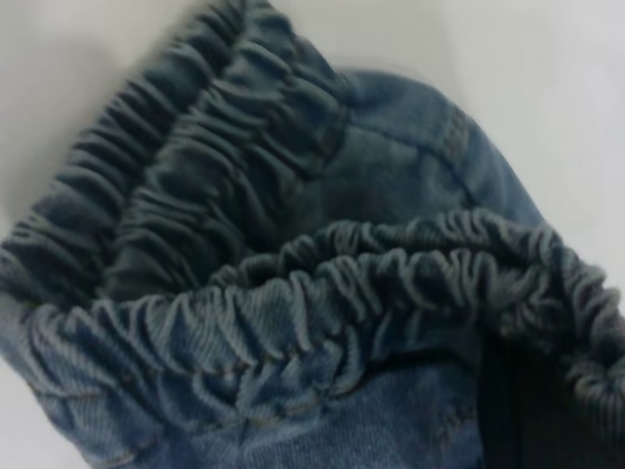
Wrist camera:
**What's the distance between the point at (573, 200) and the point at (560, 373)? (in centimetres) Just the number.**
14.3

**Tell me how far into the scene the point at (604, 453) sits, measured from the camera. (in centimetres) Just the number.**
8.9

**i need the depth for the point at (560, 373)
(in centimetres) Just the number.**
10.9

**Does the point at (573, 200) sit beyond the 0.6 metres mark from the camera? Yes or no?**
No

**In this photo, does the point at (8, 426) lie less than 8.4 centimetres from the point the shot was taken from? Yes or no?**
No

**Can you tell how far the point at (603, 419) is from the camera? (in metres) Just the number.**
0.097

